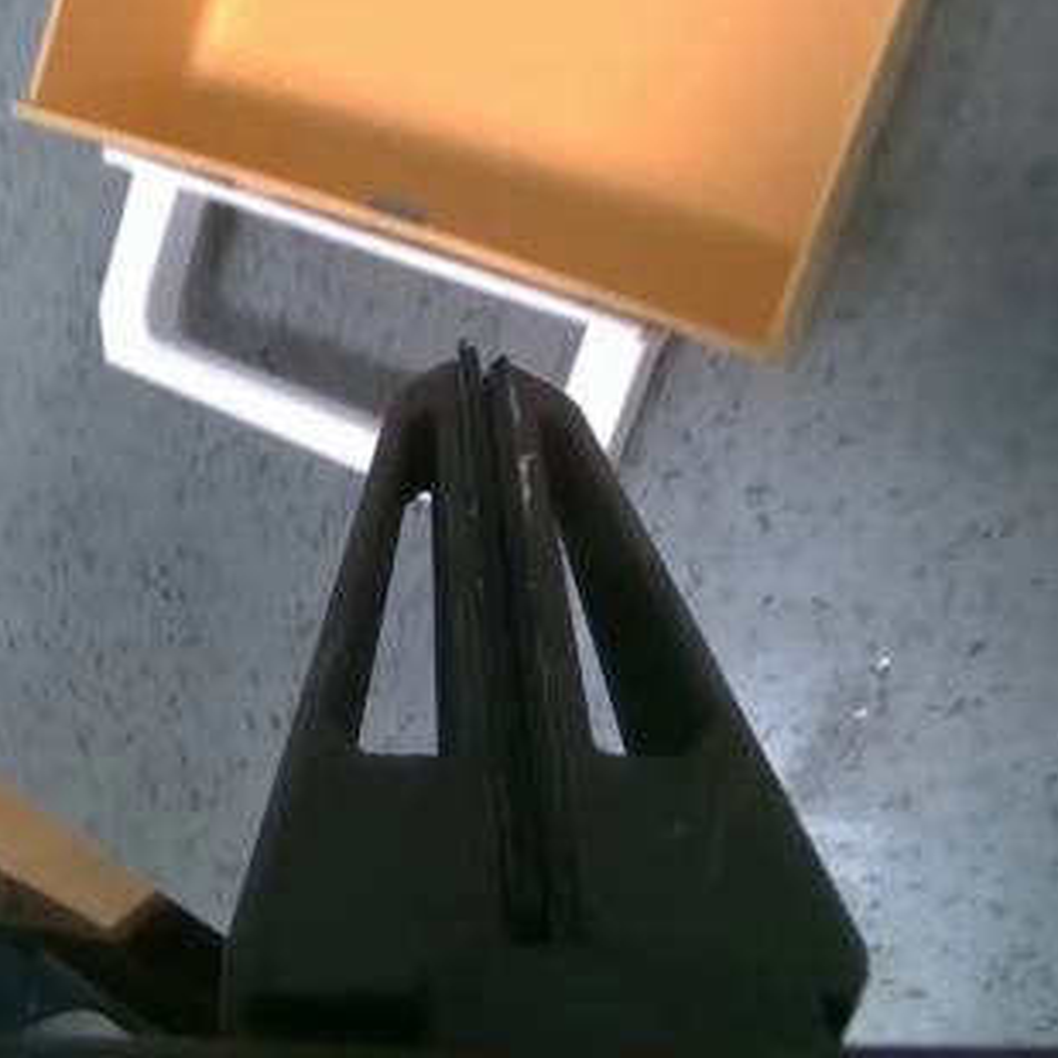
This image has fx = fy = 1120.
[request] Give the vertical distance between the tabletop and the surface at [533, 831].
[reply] ~8.4in
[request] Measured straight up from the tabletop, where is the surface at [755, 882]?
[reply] ~8.4in
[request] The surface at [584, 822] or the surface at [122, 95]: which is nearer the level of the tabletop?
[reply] the surface at [122, 95]
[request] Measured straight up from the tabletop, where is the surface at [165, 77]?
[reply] ~0.8in
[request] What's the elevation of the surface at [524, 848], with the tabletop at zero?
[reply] ~8.5in
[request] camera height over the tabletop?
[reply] ~11.3in
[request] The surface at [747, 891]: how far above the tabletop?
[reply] ~8.4in
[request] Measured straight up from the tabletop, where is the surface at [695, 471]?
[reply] ~0.0in
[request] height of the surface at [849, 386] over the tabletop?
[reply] ~0.0in
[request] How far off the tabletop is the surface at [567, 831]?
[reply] ~8.4in
